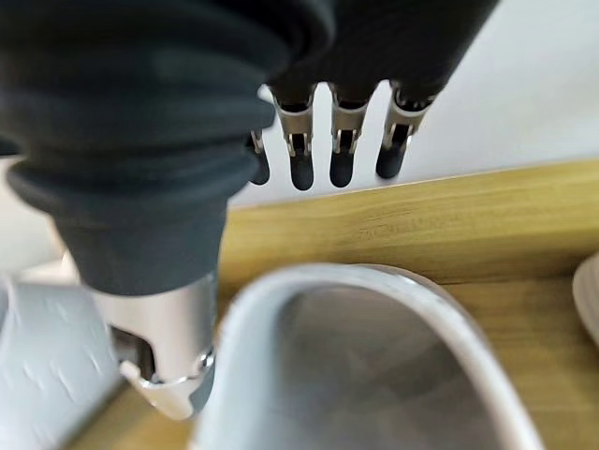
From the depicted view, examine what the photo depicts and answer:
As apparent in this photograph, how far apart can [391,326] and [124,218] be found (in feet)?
0.412

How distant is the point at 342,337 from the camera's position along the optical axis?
0.144m

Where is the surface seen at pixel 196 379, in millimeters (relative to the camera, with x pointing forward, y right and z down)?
(75, -23, 36)

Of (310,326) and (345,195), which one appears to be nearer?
(310,326)

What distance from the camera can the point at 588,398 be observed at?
11.0 centimetres

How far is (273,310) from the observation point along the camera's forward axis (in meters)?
0.148

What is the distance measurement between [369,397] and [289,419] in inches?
1.35

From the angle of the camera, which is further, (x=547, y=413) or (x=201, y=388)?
(x=547, y=413)

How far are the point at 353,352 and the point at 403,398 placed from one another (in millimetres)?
28

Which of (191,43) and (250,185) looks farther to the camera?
(250,185)

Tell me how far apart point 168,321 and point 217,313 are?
19.0 cm

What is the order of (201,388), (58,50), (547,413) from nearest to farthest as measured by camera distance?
1. (58,50)
2. (201,388)
3. (547,413)

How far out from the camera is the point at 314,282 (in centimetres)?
14.3

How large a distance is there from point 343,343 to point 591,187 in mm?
164

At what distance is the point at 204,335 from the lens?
7.0cm

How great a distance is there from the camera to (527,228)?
17.8 centimetres

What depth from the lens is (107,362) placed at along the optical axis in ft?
0.457

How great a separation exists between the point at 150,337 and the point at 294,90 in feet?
0.258

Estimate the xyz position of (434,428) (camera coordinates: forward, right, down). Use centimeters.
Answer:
(10.5, 5.3, 6.8)

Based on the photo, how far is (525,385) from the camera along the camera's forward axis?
0.401 ft

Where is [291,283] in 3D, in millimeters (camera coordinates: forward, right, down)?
(146, 3, 22)

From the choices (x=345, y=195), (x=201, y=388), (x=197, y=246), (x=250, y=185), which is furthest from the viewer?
(x=250, y=185)

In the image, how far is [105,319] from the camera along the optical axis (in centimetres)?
6.2
